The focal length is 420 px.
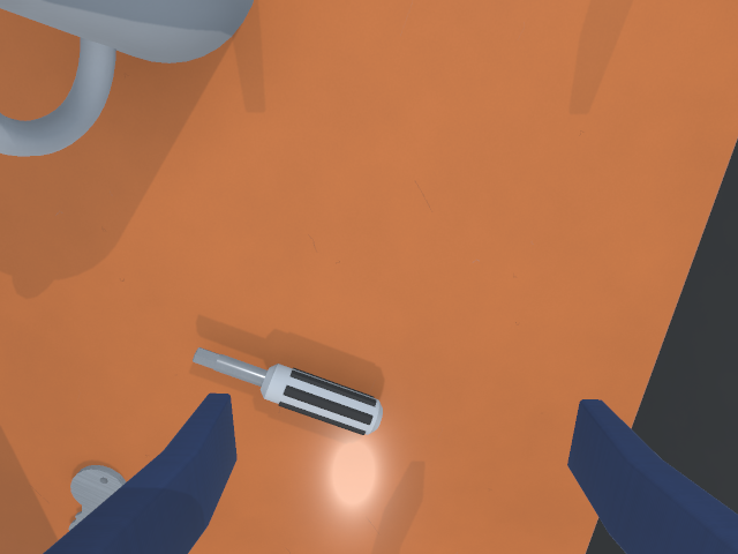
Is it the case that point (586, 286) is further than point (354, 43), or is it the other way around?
point (586, 286)

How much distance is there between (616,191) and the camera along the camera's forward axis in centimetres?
17.2

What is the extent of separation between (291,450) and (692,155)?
22.2 centimetres

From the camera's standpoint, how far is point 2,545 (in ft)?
0.765

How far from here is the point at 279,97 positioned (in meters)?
0.162

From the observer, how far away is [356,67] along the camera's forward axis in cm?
15.9

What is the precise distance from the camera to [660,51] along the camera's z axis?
15.6 centimetres

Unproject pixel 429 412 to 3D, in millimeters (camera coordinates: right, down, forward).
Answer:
(30, 66, 205)

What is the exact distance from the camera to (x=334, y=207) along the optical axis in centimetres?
17.5

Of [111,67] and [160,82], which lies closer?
[111,67]

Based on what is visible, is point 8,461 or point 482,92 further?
point 8,461

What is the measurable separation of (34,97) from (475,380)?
8.65 inches

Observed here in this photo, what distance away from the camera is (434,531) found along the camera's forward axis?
228mm

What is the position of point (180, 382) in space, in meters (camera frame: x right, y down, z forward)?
(-0.090, 0.051, 0.201)

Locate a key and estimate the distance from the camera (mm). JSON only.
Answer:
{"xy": [93, 488], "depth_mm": 217}

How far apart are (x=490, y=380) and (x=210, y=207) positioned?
0.489 ft

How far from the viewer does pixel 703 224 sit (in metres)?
0.176

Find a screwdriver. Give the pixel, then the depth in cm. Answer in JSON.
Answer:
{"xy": [302, 392], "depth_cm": 18.3}

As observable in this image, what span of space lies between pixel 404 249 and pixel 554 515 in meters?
0.169
